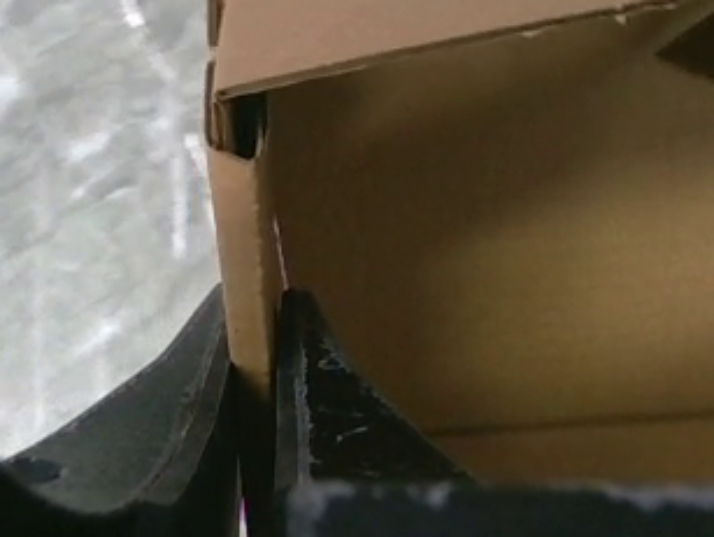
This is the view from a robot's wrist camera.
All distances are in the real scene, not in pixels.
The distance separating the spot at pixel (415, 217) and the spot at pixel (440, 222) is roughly 0.5 centimetres.
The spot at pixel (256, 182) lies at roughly 9.9 centimetres from the camera.
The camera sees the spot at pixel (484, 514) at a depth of 3.4 centimetres.
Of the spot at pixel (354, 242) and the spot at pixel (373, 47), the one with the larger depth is the spot at pixel (354, 242).
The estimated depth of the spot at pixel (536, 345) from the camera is 18.2 centimetres.
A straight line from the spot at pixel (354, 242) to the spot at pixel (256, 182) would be 7.2 centimetres long.
